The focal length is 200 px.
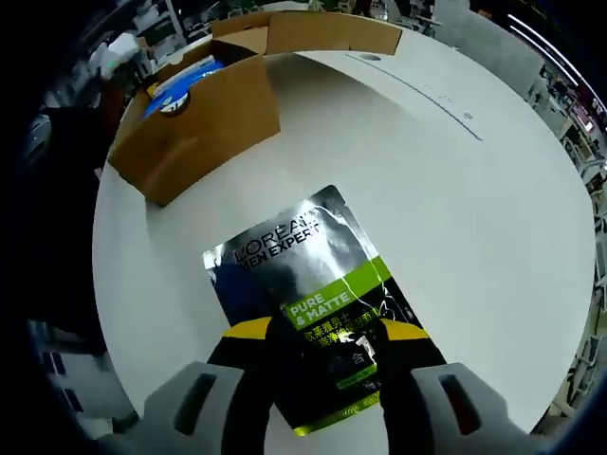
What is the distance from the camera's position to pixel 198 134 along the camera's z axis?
0.137m

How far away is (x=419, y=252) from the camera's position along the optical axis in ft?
0.449

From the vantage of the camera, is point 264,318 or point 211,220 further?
point 211,220

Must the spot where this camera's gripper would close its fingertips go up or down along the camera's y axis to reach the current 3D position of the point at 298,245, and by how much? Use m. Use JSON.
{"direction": "up", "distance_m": 0.045}

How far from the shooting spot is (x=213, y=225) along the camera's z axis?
0.156m

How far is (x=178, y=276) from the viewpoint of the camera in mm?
142

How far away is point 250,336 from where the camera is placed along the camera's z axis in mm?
82

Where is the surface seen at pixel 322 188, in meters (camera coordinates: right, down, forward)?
(0.005, -0.035, 0.161)

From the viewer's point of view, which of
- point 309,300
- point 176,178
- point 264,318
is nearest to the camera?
point 264,318

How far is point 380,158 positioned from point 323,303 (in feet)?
0.441

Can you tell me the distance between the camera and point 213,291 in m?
0.136

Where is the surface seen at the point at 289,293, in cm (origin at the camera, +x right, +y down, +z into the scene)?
(-1.9, 4.3, 13.0)

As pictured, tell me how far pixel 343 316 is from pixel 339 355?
0.028m

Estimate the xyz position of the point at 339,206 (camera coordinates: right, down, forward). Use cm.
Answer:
(1.7, -1.9, 15.3)

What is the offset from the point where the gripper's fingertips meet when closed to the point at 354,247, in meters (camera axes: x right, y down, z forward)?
(0.015, -0.043, 0.012)

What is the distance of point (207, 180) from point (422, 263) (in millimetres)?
209

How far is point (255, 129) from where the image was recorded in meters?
0.171

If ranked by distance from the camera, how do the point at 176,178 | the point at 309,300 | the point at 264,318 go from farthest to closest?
the point at 176,178, the point at 309,300, the point at 264,318

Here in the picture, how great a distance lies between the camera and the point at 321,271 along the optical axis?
134 millimetres

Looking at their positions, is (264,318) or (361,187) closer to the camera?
(264,318)

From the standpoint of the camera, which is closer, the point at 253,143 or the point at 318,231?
the point at 318,231

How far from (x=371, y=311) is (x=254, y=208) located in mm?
120

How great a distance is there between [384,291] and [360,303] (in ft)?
0.061

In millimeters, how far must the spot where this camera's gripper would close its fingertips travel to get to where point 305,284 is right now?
27

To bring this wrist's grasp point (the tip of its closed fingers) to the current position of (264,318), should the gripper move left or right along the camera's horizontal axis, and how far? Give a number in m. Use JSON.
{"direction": "left", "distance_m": 0.041}

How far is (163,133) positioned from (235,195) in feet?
0.294

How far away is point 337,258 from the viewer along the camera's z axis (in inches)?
5.40
